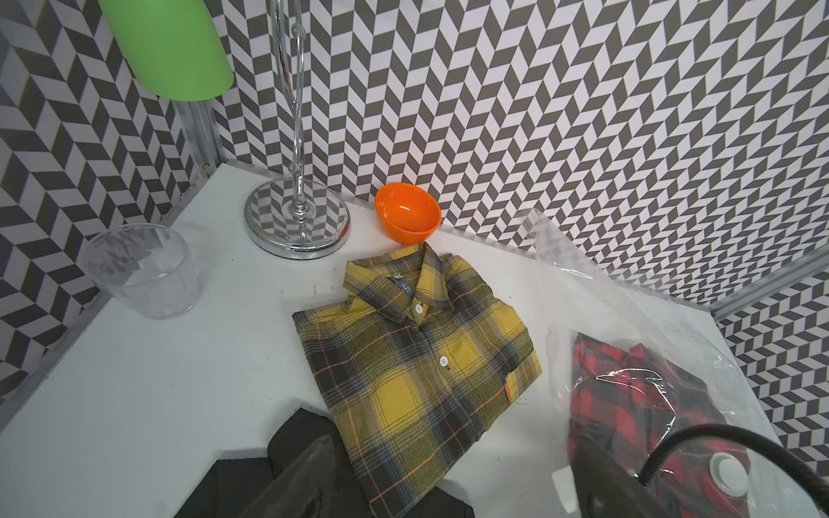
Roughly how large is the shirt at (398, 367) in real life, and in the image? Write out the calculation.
True size ≈ 28.2 cm
Edge pixels: (337, 426), (485, 283)
Size in the image = √((485 - 337)² + (426 - 283)²) = 206 px
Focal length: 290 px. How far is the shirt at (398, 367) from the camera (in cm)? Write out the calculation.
Distance = focal length × true size / size in the image = 290 × 28.2 / 206 = 39.7 cm
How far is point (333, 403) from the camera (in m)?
0.314
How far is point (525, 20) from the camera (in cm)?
33.8
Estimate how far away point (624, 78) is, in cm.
37.9
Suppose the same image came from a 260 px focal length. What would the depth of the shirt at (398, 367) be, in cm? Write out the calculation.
Distance = focal length × true size / size in the image = 260 × 28.2 / 206 = 35.6 cm
